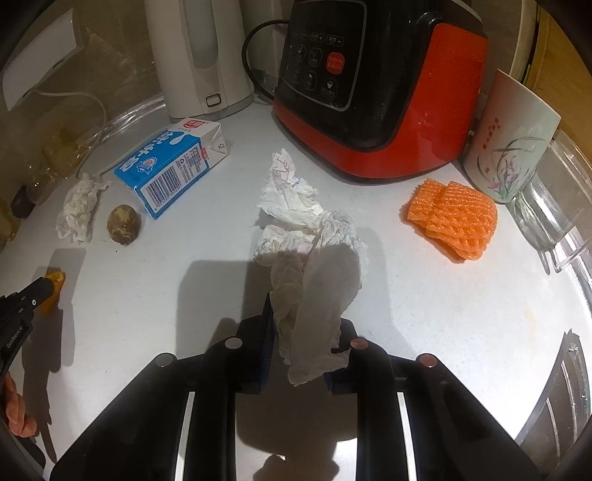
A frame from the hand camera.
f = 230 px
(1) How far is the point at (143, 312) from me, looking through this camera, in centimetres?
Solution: 13 centimetres.
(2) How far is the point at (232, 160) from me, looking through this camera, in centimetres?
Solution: 22 centimetres.
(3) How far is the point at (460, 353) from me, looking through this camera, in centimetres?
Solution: 11 centimetres.
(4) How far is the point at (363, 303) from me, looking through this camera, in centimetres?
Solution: 14 centimetres.
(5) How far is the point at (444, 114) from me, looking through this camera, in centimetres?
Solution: 14 centimetres.
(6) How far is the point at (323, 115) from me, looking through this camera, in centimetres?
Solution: 17 centimetres.
